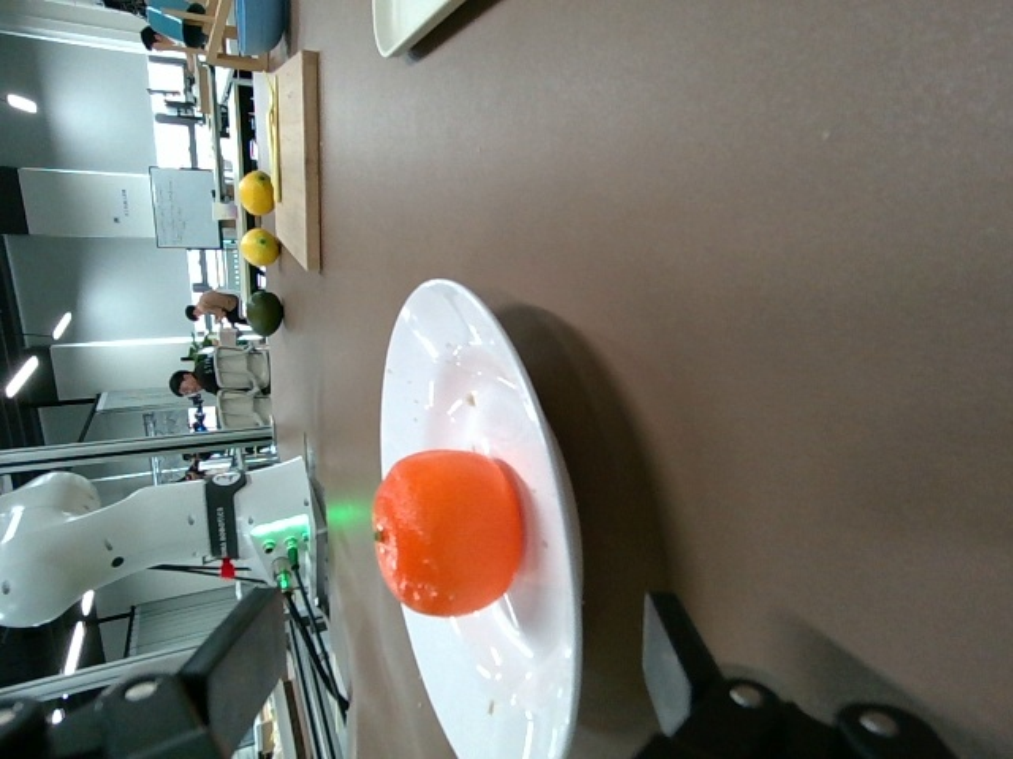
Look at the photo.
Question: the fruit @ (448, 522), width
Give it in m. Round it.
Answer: 0.07 m

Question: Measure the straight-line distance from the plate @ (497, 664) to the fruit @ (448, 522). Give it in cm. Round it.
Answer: 9 cm

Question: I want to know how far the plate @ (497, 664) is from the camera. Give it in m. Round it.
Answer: 0.29 m

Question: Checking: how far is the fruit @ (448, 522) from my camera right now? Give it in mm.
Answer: 250 mm

